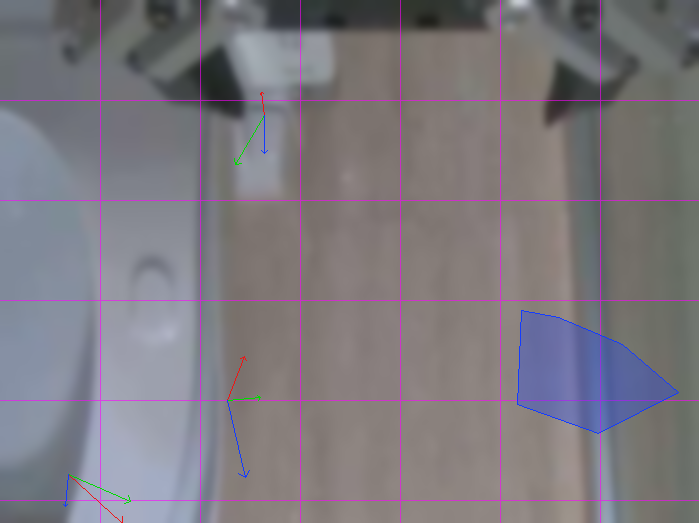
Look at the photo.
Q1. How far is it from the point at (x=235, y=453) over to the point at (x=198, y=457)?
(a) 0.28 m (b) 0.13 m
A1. a

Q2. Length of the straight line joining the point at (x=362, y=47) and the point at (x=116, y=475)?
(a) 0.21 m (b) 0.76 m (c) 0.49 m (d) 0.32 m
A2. c

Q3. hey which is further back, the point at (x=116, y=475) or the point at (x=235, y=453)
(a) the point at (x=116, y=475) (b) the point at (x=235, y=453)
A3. b

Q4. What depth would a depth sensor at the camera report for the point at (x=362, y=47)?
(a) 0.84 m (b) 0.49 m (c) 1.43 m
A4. a

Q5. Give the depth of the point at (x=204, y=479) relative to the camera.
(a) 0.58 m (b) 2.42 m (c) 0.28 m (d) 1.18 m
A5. a

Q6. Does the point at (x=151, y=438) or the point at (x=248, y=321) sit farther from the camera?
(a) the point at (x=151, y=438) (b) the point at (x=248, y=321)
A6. b

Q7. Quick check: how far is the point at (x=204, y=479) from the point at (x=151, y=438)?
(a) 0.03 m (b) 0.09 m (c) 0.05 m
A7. c

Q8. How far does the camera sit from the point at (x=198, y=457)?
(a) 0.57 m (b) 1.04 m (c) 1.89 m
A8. a

